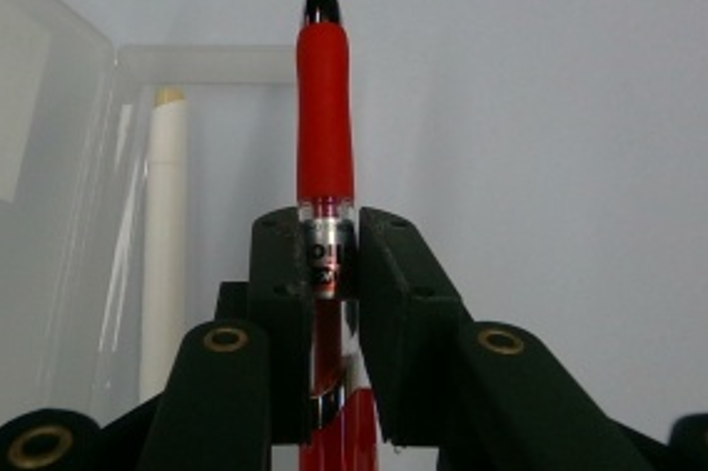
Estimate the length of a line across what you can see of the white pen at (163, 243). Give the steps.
Actual span: about 1.2 cm
Opposite edges: (146, 243), (186, 245)
Span in pixels = sqrt((186 - 146)^2 + (245 - 243)^2) = 40 px
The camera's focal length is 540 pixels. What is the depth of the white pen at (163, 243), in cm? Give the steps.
Distance from the camera = focal length * actual span / span in pixels = 540 * 1.2 / 40 = 16.2 cm
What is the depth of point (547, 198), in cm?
17.3
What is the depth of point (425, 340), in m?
0.071
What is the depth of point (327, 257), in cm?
8.7
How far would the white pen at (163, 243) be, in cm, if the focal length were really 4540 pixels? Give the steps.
Distance from the camera = focal length * actual span / span in pixels = 4540 * 1.2 / 40 = 136.2 cm
